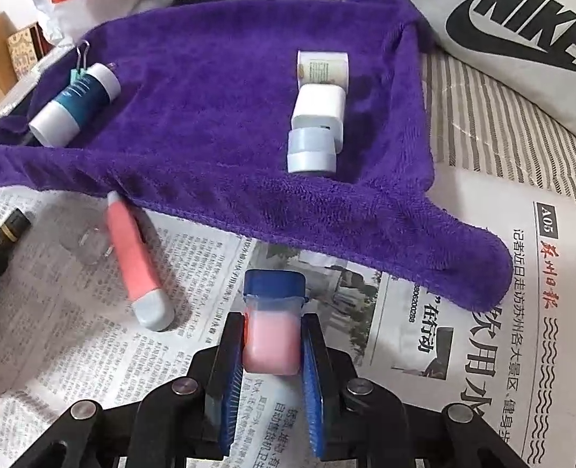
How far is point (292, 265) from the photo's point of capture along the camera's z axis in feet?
0.490

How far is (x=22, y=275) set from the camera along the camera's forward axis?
158 millimetres

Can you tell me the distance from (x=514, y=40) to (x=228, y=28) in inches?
9.56

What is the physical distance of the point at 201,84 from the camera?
0.226 m

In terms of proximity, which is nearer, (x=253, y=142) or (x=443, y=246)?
(x=443, y=246)

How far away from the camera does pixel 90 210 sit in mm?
179

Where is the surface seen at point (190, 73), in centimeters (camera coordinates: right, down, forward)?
(-7.7, -13.0, 23.8)

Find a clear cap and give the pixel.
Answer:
[87,243]

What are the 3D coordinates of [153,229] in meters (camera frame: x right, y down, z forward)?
(-0.072, -0.002, 0.166)

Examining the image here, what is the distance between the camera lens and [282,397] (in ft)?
0.387

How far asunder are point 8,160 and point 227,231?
19.1cm

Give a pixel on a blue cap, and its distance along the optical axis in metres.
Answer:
[275,285], 0.106 metres

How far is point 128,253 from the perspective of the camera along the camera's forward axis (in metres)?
0.144

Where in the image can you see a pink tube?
(136, 266)

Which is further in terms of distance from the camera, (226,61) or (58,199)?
(226,61)

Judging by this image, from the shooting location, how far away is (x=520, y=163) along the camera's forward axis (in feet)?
0.558

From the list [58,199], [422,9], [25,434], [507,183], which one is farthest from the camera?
[422,9]

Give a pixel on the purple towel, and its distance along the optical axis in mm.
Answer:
(212, 114), 204 mm

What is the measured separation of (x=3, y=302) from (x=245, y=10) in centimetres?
29.8

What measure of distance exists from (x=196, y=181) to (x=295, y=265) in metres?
0.058

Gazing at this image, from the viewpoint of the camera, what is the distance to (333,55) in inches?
7.16

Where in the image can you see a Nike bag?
(534, 23)
